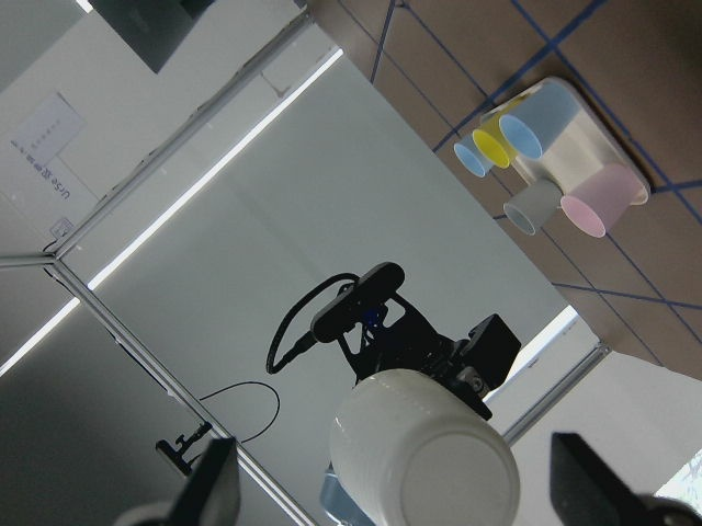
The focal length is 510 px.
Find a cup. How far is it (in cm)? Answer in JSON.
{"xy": [540, 119], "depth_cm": 64.6}
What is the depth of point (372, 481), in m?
0.31
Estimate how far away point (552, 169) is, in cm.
86.9
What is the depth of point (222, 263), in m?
2.39
